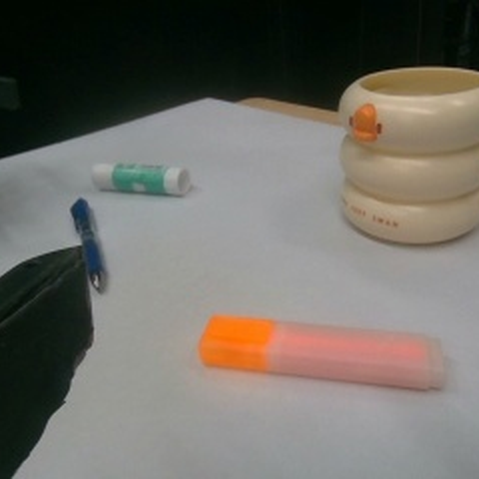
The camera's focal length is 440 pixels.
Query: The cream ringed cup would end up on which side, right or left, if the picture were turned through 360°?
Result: Right.
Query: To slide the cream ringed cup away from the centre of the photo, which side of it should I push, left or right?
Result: Left.
